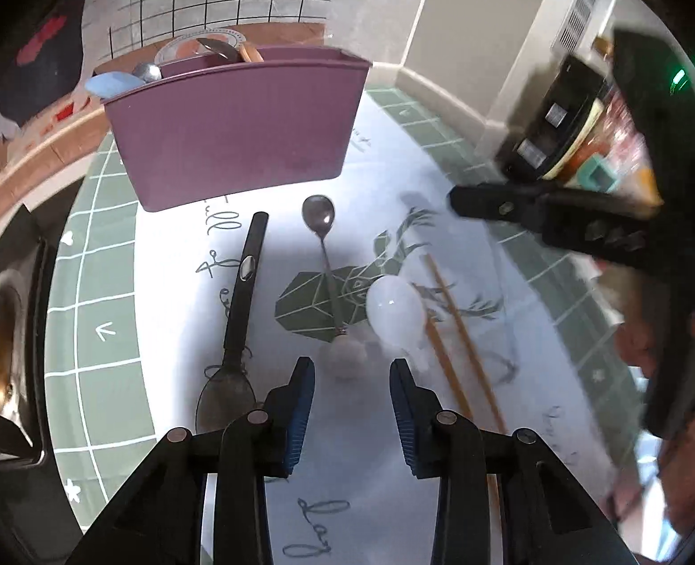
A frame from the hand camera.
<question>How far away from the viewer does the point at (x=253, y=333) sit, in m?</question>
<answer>0.149m</answer>
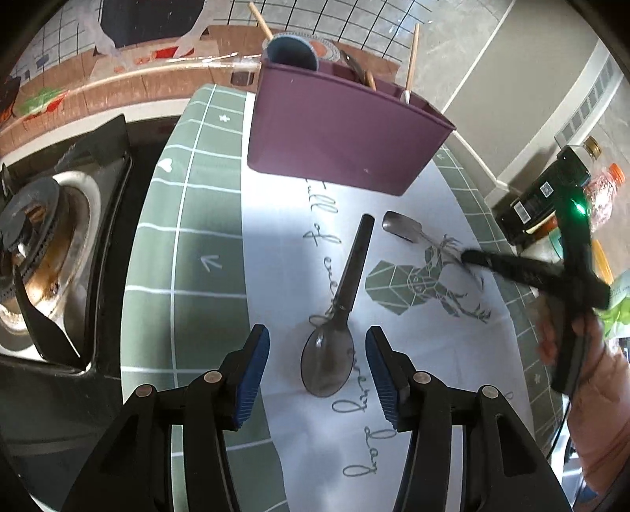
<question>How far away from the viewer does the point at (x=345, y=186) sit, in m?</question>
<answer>0.240m</answer>
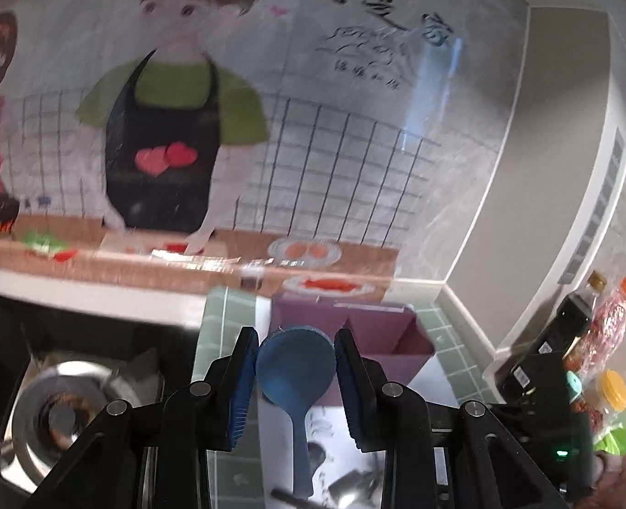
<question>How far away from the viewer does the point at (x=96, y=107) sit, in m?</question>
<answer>0.251m</answer>
